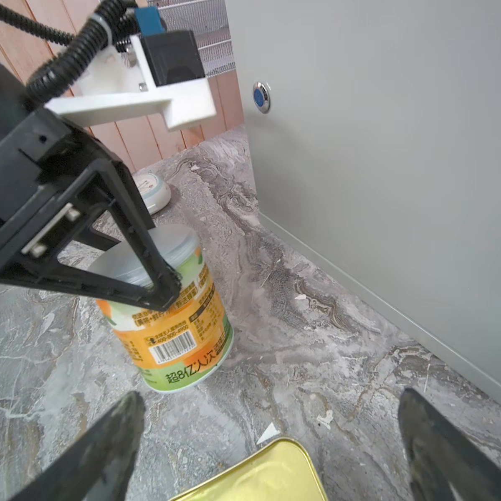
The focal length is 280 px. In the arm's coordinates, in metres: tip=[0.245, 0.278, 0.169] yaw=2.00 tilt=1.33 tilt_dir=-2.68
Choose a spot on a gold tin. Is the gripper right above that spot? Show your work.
Gold tin: at (275, 475)
Going straight down, the gripper lands at: (289, 485)
Gap right in the picture ≈ -0.008 m
Gap up in the picture ≈ 0.005 m
Picture right, in the arm's axes = (cos(yaw), sin(yaw)) = (cos(2.00), sin(2.00)) = (-0.416, 0.909)
Picture up, in the arm's axes = (-sin(yaw), cos(yaw)) = (-0.909, -0.416)
Move = gap right * picture right + gap up * picture up = -0.008 * (-0.416, 0.909) + 0.005 * (-0.909, -0.416) = (-0.001, -0.009) m
Goal = tip + move = (0.245, 0.278) + (-0.001, -0.009) = (0.244, 0.269) m
Distance to move = sqrt((-0.001)^2 + (-0.009)^2) = 0.009 m
Lined up (within 0.02 m)? 0.009 < 0.02, so yes
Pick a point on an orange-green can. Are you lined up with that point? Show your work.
Orange-green can: at (177, 343)
Going straight down, the gripper lands at: (289, 485)
Gap right in the picture ≈ -0.062 m
Gap up in the picture ≈ 0.058 m
Picture right, in the arm's axes = (cos(yaw), sin(yaw)) = (cos(2.00), sin(2.00)) = (-0.416, 0.909)
Picture up, in the arm's axes = (-sin(yaw), cos(yaw)) = (-0.909, -0.416)
Move = gap right * picture right + gap up * picture up = -0.062 * (-0.416, 0.909) + 0.058 * (-0.909, -0.416) = (-0.027, -0.080) m
Goal = tip + move = (0.245, 0.278) + (-0.027, -0.080) = (0.218, 0.198) m
Distance to move = sqrt((-0.027)^2 + (-0.080)^2) = 0.084 m
Lined up (within 0.02 m)? 0.084 >= 0.02, so no
